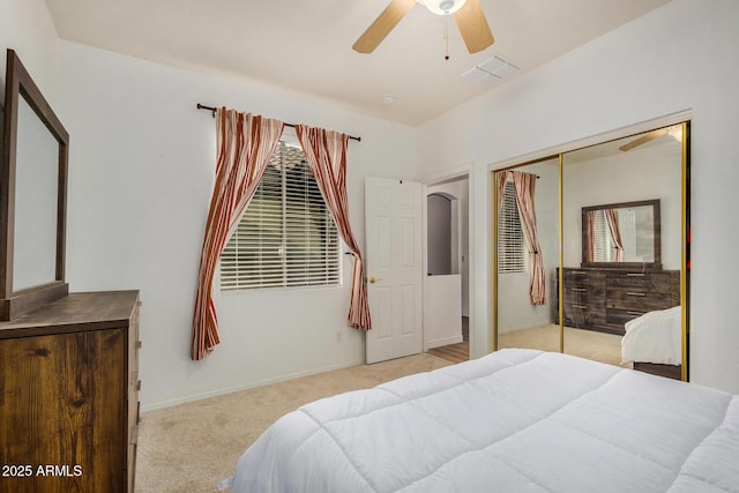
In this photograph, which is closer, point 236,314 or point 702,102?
point 702,102

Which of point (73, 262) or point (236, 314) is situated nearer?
point (73, 262)

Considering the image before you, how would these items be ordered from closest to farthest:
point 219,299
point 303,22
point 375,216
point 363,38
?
point 363,38 < point 303,22 < point 219,299 < point 375,216

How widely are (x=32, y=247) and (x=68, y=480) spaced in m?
1.11

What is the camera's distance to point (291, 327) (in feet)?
11.6

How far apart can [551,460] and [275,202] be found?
306cm

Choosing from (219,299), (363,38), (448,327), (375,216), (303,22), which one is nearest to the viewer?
(363,38)

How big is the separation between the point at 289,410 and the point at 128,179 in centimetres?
224

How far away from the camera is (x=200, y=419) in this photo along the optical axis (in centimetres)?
268

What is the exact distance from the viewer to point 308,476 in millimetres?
1033

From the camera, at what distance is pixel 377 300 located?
400cm

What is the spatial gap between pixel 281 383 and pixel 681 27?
4108 millimetres

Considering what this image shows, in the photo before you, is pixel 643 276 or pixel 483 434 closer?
pixel 483 434

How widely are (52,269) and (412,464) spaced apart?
90.9 inches

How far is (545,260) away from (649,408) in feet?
6.61

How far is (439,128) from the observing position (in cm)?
418

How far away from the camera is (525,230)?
3379 mm

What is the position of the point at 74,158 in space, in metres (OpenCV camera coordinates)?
(-2.22, -0.66, 2.68)

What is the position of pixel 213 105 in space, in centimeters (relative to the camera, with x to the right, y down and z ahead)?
(-141, -127, 321)

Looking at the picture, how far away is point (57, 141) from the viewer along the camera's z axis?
2.19m

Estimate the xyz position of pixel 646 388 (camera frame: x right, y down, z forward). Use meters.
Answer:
(1.18, 0.61, 1.52)

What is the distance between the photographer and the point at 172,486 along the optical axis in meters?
1.91

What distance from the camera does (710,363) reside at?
2.17 m
